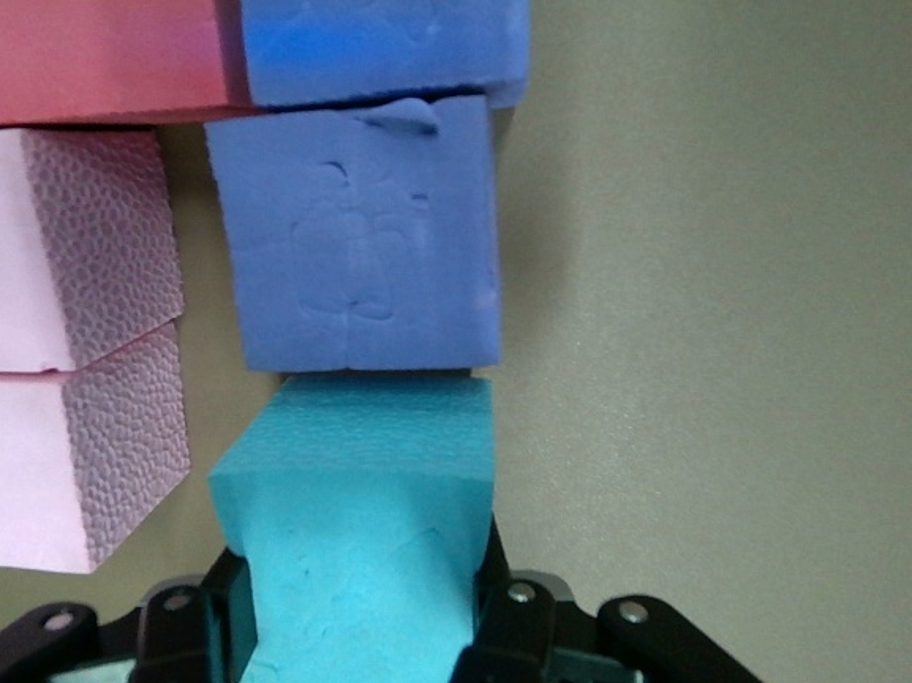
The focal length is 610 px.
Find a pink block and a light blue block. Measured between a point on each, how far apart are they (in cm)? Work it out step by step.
Pink block: pixel (38, 256), depth ≈ 14.7 cm
Light blue block: pixel (351, 16), depth ≈ 12.3 cm
Offset in the image plane ≈ 9.1 cm
Depth offset = 14.7 - 12.3 = 2.4 cm
Total distance = √(offset in the image plane² + depth offset²) = √(9.1² + 2.4²) = 9.4 cm
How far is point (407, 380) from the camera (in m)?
0.166
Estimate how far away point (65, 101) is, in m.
0.137
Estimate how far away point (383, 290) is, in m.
0.137
